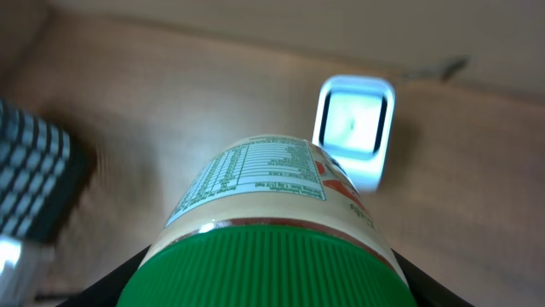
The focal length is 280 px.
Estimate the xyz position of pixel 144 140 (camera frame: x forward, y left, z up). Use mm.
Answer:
(497, 227, 22)

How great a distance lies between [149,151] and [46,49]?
43.1 centimetres

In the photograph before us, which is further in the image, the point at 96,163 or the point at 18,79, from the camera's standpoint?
the point at 18,79

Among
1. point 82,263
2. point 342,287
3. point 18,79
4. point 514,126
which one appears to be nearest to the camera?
point 342,287

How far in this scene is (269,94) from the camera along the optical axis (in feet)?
1.52

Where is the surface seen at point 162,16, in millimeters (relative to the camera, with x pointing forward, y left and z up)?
(544, 214, 270)

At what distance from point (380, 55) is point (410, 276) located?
40.2cm

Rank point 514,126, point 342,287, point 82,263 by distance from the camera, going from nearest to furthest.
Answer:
point 342,287
point 514,126
point 82,263

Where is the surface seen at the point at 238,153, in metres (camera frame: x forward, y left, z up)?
(0.098, 0.011, 0.000)

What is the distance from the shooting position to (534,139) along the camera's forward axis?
348mm

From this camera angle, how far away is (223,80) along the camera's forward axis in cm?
49.5

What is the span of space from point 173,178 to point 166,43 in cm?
28.7

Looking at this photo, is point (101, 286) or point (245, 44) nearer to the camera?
point (101, 286)

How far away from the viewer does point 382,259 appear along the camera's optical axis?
0.209 feet

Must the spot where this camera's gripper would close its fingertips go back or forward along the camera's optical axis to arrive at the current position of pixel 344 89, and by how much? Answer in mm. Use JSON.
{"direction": "forward", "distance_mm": 245}

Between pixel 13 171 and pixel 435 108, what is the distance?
61.8cm

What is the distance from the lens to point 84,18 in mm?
650

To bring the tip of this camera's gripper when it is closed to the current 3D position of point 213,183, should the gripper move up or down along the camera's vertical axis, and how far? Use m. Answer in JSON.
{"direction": "up", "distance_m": 0.026}

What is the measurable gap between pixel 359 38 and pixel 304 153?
14.03 inches

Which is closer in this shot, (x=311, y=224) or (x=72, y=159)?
(x=311, y=224)

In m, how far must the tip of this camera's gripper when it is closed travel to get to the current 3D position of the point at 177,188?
0.39

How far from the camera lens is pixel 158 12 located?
0.54m

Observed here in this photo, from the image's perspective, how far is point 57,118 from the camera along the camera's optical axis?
57.0cm

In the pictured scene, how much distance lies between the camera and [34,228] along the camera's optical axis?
45.6 cm

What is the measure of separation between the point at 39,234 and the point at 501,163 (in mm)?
711

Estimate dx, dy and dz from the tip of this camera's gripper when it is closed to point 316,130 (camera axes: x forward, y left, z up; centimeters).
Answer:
(25.1, -5.8, 6.3)

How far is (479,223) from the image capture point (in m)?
0.34
